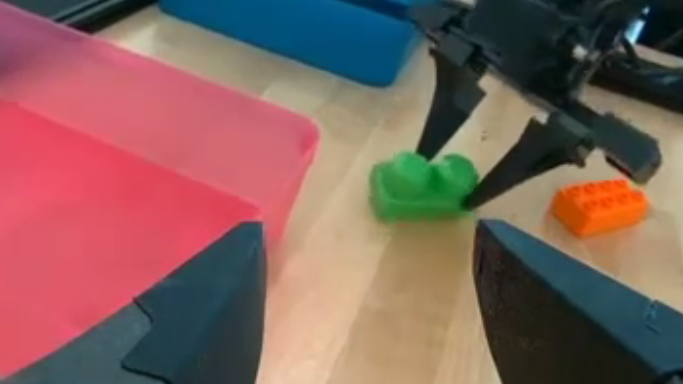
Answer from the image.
The small green studded brick at [421, 189] lies roughly 300 millimeters from the fingertips.
Distance from the claw tips to the orange block at [595, 208] is estimated at 368 millimeters.
